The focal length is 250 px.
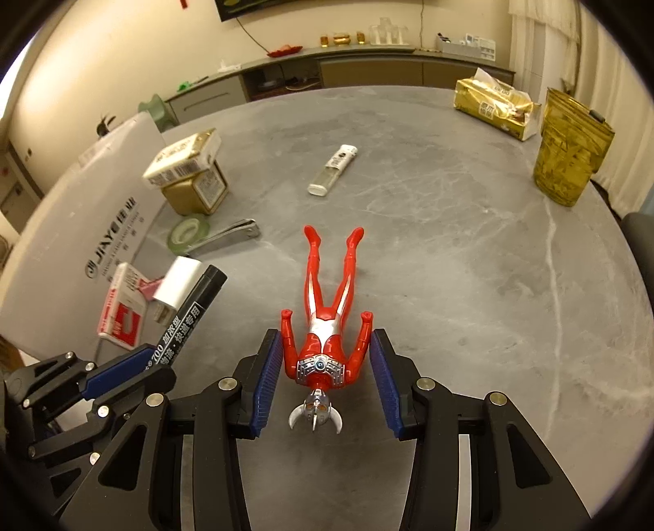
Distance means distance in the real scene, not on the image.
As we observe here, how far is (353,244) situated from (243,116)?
1.371 ft

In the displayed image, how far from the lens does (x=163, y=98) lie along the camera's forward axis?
4.702 feet

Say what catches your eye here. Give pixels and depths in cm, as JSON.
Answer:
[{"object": "grey marble counter", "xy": [469, 266], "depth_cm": 15.9}, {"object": "white lighter", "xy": [333, 169], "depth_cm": 23.2}]

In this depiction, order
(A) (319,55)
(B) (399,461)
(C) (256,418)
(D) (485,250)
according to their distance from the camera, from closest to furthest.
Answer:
(C) (256,418), (B) (399,461), (D) (485,250), (A) (319,55)

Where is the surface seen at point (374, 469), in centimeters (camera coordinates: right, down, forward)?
(2.7, 10.6, 10.2)

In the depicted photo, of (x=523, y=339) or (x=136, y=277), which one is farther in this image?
(x=136, y=277)

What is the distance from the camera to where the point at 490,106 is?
9.85 inches

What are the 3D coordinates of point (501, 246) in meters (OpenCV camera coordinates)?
(0.140, -0.019, 0.162)

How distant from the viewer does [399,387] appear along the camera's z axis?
76 millimetres

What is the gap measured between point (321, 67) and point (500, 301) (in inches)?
57.71

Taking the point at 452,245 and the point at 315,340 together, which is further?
the point at 452,245

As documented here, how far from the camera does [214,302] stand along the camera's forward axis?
7.01 inches

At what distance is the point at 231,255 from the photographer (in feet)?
0.662

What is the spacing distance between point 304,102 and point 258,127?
113mm

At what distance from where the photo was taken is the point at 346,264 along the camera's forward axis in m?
0.150

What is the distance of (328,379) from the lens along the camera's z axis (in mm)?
102

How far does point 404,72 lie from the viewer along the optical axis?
100.6cm

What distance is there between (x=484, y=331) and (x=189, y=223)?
0.271 meters
